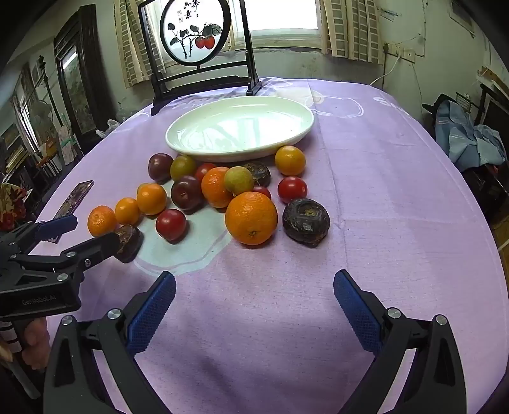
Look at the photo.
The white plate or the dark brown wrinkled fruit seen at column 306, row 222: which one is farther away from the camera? the white plate
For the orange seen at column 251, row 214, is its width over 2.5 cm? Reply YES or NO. YES
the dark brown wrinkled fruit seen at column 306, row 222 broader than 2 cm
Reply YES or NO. YES
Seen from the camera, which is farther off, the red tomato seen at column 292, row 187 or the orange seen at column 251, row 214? the red tomato
